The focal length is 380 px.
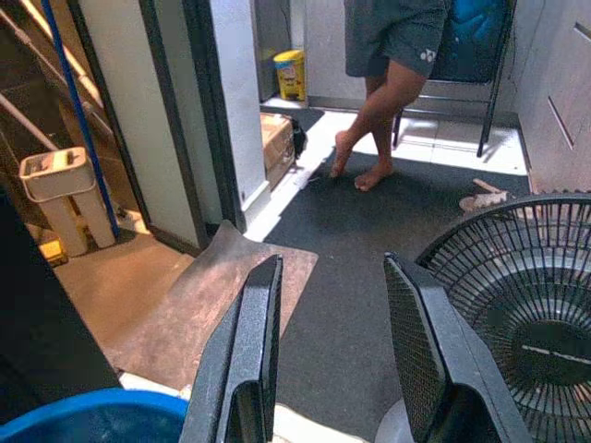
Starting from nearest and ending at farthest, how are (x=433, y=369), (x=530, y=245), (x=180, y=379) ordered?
1. (x=433, y=369)
2. (x=530, y=245)
3. (x=180, y=379)

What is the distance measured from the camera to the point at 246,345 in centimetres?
7.4

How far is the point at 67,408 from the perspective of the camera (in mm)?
337

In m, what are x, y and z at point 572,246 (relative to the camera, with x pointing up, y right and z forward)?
(-0.029, 0.266, 0.361)

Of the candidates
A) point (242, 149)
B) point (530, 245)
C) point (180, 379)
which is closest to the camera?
point (530, 245)

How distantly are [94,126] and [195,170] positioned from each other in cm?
44.1

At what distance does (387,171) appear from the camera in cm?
159.0

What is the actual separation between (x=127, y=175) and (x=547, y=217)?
1.19m

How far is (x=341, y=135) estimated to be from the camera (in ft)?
5.05

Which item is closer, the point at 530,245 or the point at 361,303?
the point at 530,245

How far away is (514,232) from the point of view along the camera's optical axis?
1.262 feet

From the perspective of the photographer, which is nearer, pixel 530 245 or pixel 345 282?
pixel 530 245

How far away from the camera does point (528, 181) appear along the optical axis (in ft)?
4.85

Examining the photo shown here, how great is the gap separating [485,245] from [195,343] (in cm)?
81.5

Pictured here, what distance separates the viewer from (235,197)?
1.27 meters

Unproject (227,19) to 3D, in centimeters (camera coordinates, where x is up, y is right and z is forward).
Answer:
(55.9, -19.6, 106.4)

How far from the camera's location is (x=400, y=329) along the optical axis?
0.10 m

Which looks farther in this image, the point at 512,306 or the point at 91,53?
the point at 91,53

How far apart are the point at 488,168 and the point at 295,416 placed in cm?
132.5

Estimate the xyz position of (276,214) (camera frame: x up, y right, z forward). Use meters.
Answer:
(0.009, -0.077, 1.452)

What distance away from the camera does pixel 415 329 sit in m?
0.08

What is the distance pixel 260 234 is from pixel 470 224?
1.00m

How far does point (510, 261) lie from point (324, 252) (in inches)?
34.49
